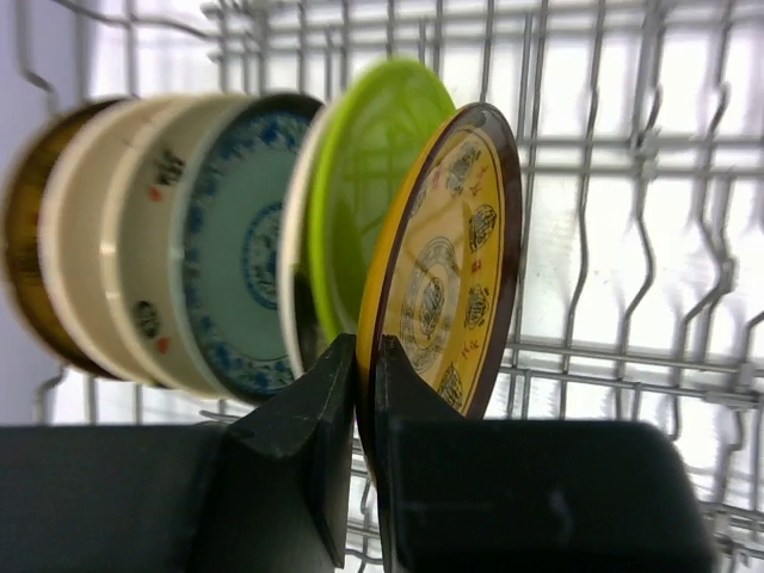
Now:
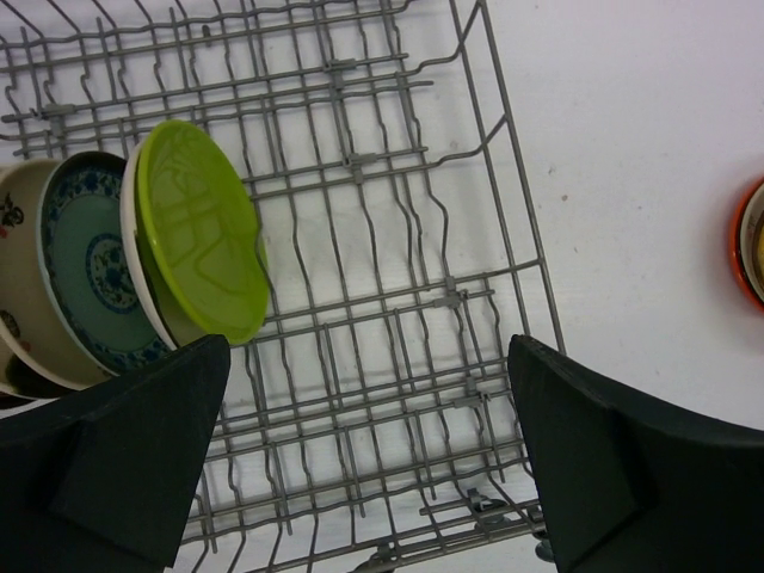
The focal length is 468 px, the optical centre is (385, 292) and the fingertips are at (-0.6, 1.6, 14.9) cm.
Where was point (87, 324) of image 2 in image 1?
[221, 319]
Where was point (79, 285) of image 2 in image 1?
[226, 273]
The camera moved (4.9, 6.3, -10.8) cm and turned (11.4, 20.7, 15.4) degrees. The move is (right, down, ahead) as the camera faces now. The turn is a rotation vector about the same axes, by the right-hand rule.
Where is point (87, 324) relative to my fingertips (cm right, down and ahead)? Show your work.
In image 1: (221, 319)
Lens distortion: small
With the camera's turn undone = (221, 319) rotated by (-11.4, -20.7, -15.4) degrees = (12, 515)
Parallax in y = 515 − 324 = 191 px
Pixels from centre = 515 − 292 = 223 px
Depth = (focal length × move down − pixels from centre × move ahead) ÷ parallax = (468 × 6.3 − 223 × (-10.8)) ÷ 191 = (2948.4 − (-2408.4)) ÷ 191 = 5356.8 ÷ 191 = 28.0 cm
Right of the camera ≈ -18.0 cm
Down from the camera ≈ 1.9 cm
Offset = (right, down, depth) − fingertips = (-18.0, 1.9, 28.0) − (-0.6, 1.6, 14.9) = (-17.4, 0.3, 13.1) cm
Would closing now pinch that exact spot? no
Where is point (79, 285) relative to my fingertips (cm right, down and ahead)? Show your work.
In image 1: (226, 273)
Lens distortion: small
With the camera's turn undone = (226, 273) rotated by (-11.4, -20.7, -15.4) degrees = (9, 454)
Parallax in y = 454 − 285 = 169 px
Pixels from centre = 454 − 292 = 162 px
Depth = (focal length × move down − pixels from centre × move ahead) ÷ parallax = (468 × 6.3 − 162 × (-10.8)) ÷ 169 = (2948.4 − (-1749.6)) ÷ 169 = 4698 ÷ 169 = 27.8 cm
Right of the camera ≈ -18.4 cm
Down from the camera ≈ -0.4 cm
Offset = (right, down, depth) − fingertips = (-18.4, -0.4, 27.8) − (-0.6, 1.6, 14.9) = (-17.8, -2.0, 12.9) cm
Would closing now pinch that exact spot? no
